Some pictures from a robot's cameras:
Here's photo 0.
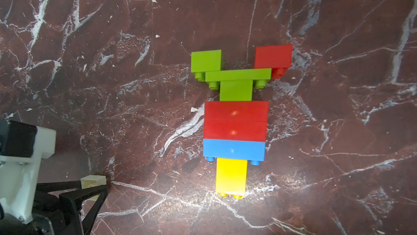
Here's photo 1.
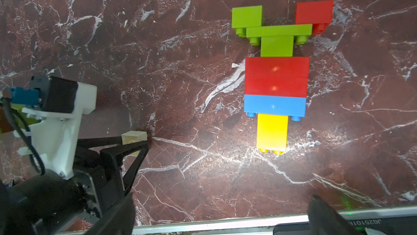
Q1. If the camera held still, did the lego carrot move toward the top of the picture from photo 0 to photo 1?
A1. yes

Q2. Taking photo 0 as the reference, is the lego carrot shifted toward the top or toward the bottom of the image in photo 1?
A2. toward the top

